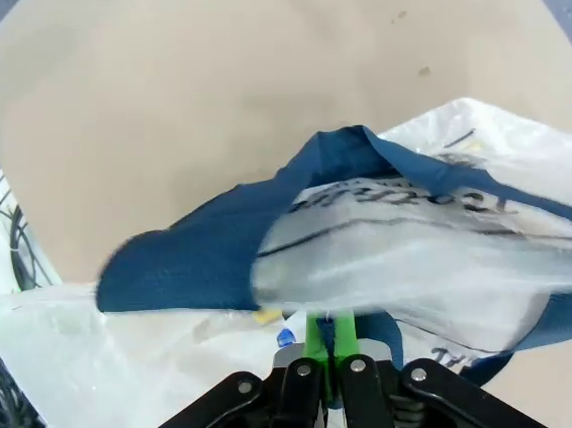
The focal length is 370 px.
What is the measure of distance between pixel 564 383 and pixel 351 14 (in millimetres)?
540

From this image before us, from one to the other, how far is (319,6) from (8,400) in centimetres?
82.2

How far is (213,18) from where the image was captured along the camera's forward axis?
32.6 centimetres

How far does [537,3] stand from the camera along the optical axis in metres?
0.326

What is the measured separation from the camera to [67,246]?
341 millimetres

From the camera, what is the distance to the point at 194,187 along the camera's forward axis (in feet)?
1.107

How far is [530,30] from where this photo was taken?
0.328 m

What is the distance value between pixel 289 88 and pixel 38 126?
276 millimetres

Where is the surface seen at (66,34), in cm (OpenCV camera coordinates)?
(-24.7, -20.4, 32.5)

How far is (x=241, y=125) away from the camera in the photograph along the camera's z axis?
334mm

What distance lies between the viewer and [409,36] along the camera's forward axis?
32.9 centimetres

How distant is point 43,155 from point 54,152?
1.5 centimetres

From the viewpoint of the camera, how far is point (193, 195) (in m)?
0.338

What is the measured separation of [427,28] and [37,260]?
0.617m

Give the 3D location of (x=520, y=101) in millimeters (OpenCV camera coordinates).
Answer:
(260, -128, 335)

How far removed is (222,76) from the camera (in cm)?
33.0

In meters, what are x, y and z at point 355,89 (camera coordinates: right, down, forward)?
(0.066, -0.120, 0.332)

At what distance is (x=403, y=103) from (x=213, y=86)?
0.184 meters
